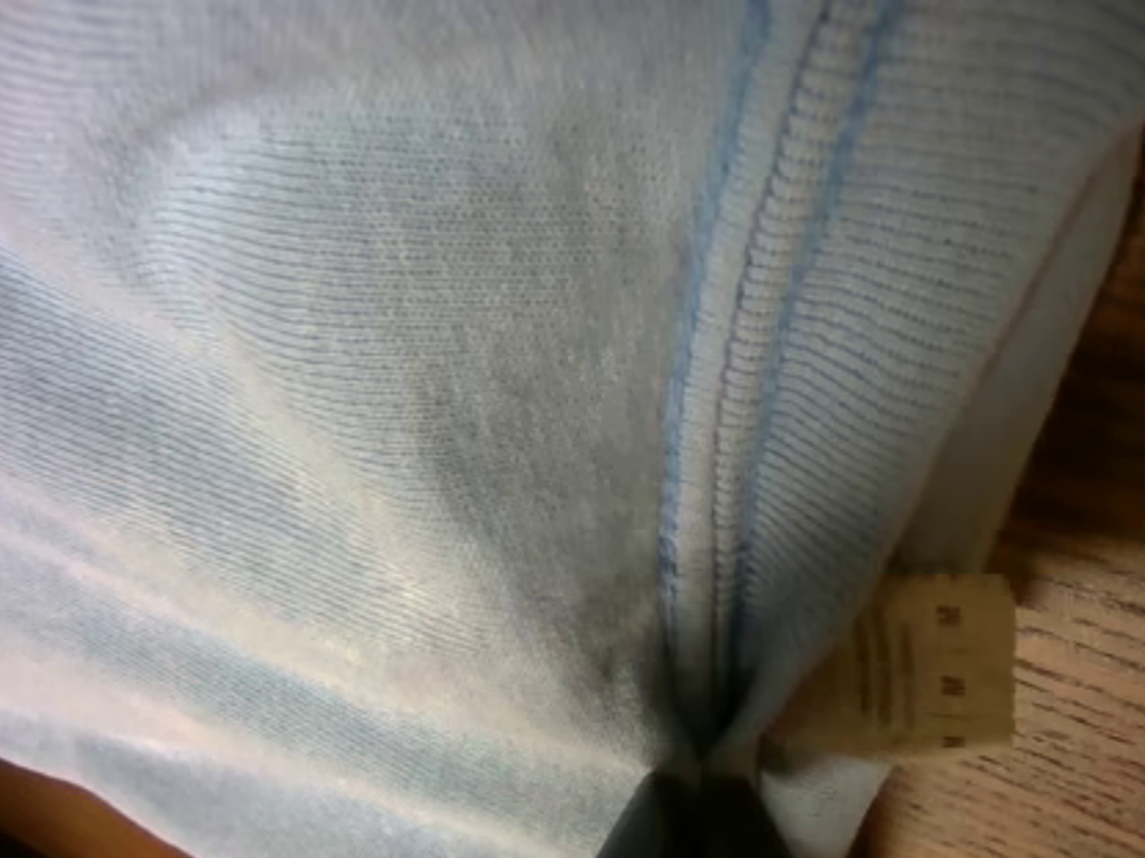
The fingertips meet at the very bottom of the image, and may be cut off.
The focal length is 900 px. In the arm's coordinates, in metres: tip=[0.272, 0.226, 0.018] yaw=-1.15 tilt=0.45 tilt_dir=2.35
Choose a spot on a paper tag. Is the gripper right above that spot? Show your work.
Paper tag: pixel (906, 699)
Spot straight below the gripper: (730, 749)
Gap right in the picture: about 0.018 m
Gap up in the picture: about 0.013 m
Picture right, in the arm's axes = (cos(yaw), sin(yaw)) = (cos(-1.15), sin(-1.15)) = (0.408, -0.913)
Picture up, in the arm's axes = (-sin(yaw), cos(yaw)) = (0.913, 0.408)
Move = gap right * picture right + gap up * picture up = 0.018 * (0.408, -0.913) + 0.013 * (0.913, 0.408) = (0.019, -0.011) m
Goal = tip + move = (0.272, 0.226) + (0.019, -0.011) = (0.291, 0.215) m
Length of the move = sqrt(0.019^2 + (-0.011)^2) = 0.022 m
Lined up (within 0.02 m)? 0.022 >= 0.02, so no
